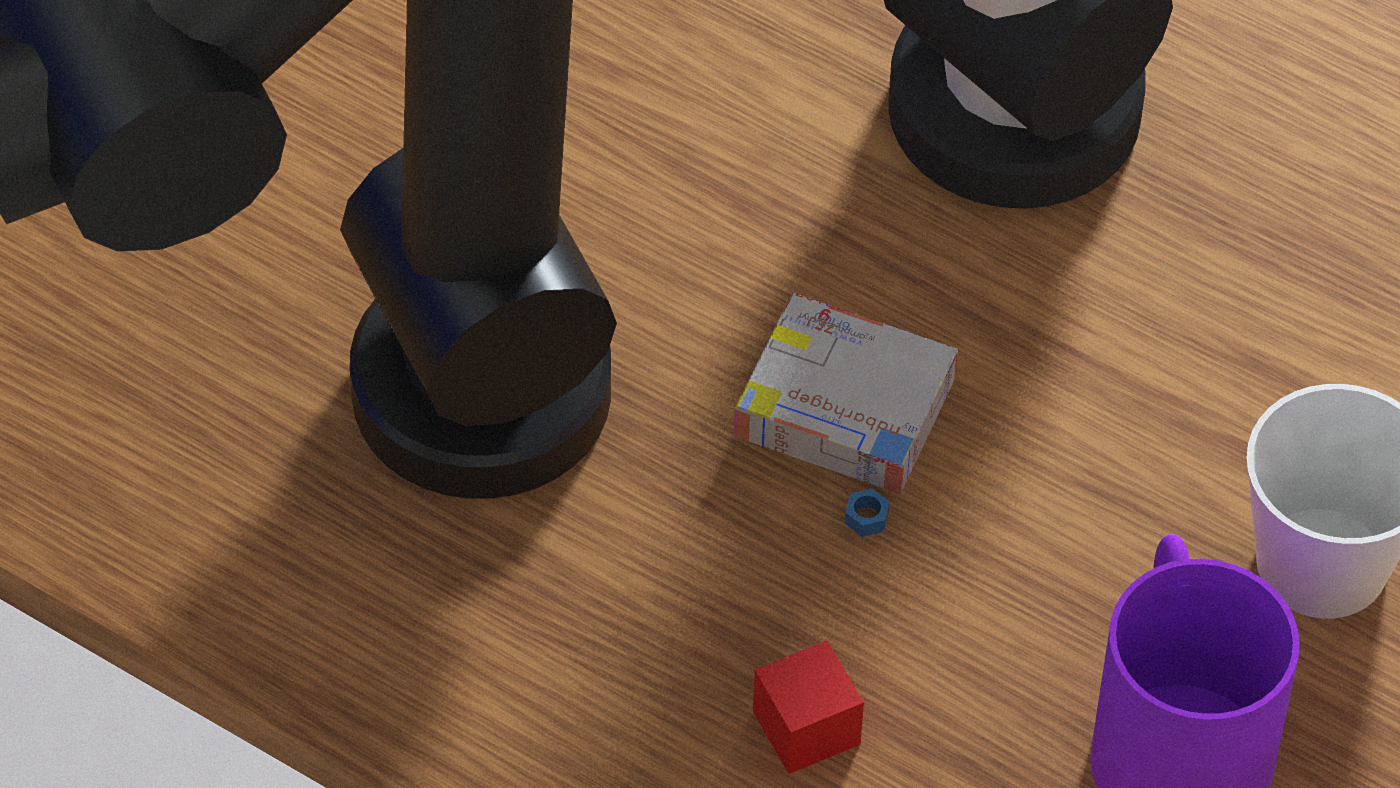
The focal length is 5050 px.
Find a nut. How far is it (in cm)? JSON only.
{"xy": [867, 501], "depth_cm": 243.3}
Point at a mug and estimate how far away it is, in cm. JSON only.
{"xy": [1197, 665], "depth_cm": 236.2}
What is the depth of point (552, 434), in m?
2.416
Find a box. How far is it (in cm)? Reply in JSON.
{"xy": [846, 393], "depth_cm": 244.4}
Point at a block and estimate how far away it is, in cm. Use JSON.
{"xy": [808, 707], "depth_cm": 232.8}
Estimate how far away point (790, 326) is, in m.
2.466
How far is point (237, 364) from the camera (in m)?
2.480
